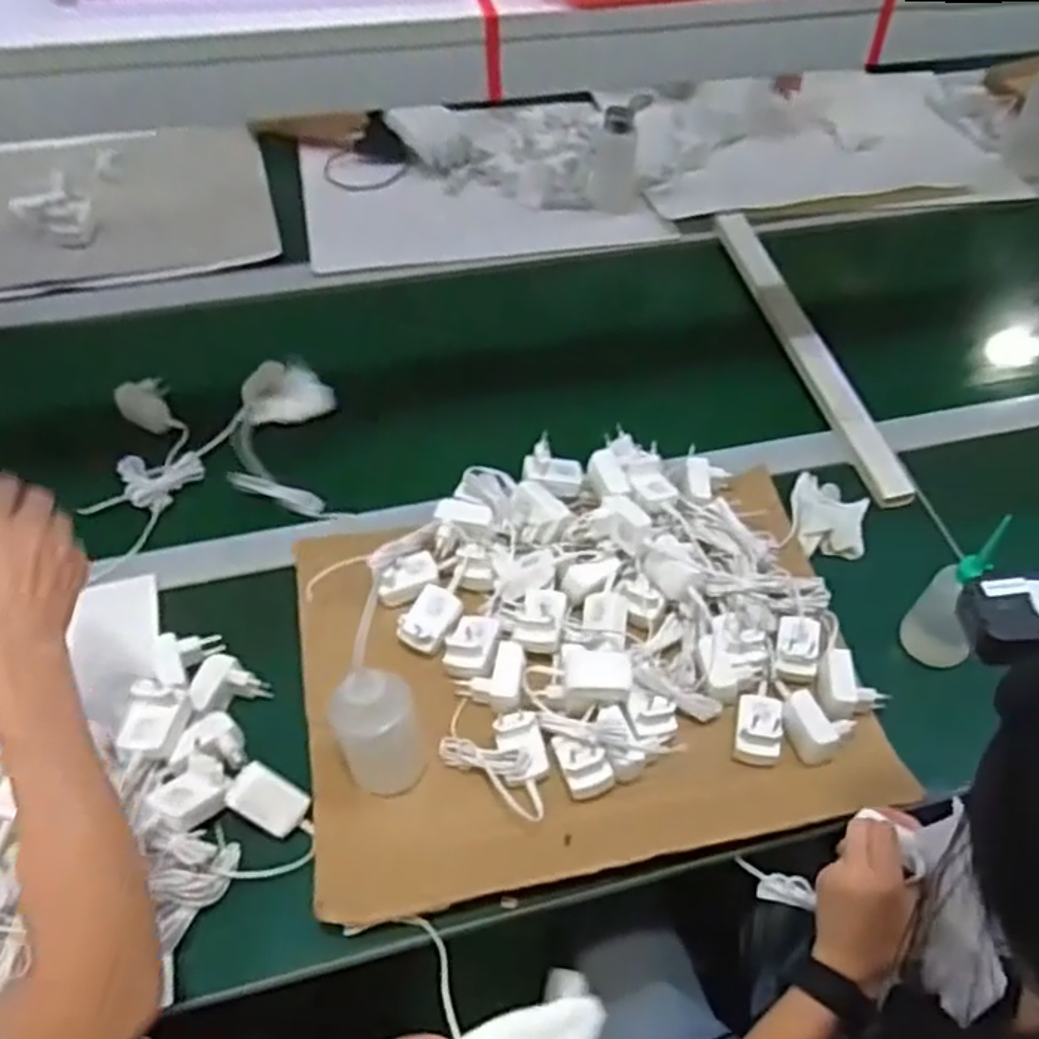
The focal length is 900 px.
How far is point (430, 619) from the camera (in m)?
0.828
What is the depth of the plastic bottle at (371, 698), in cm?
69.6
